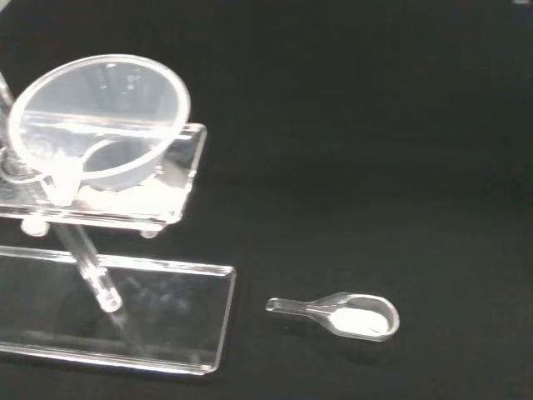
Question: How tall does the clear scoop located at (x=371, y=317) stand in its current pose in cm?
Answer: 1.9 centimeters.

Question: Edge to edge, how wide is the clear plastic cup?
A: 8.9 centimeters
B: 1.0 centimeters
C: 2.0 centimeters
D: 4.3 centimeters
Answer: A

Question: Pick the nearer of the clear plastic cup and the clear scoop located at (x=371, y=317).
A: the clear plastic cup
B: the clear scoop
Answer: A

